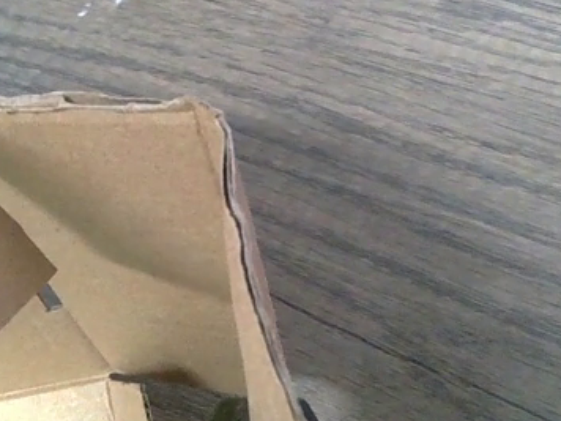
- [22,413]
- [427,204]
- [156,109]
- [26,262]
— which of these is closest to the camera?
[156,109]

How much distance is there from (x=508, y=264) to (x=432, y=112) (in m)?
0.05

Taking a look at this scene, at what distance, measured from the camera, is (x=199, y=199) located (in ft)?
0.31

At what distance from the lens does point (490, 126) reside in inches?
7.46

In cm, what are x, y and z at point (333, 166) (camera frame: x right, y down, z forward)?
(1.6, -1.4, 19.2)

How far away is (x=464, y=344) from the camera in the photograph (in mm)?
166

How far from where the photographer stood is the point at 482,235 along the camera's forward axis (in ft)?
0.58

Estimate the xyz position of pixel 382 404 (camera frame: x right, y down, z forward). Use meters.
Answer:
(0.027, 0.051, 0.163)

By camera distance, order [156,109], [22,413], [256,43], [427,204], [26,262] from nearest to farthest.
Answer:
[156,109] < [26,262] < [22,413] < [427,204] < [256,43]

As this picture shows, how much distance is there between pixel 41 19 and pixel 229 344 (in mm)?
166

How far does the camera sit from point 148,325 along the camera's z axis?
5.26 inches

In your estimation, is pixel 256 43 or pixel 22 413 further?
pixel 256 43

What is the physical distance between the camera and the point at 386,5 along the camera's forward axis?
0.21 m

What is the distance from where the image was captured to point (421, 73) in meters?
0.20

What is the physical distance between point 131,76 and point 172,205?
0.13 meters

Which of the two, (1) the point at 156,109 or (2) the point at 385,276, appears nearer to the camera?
(1) the point at 156,109

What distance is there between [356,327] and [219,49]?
4.22 inches

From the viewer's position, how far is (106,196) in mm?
99

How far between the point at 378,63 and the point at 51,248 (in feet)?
0.42

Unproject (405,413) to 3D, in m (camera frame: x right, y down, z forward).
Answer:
(0.033, 0.053, 0.161)

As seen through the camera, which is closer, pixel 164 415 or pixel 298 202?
pixel 164 415

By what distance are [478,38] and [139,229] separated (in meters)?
0.14

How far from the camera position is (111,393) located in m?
0.16
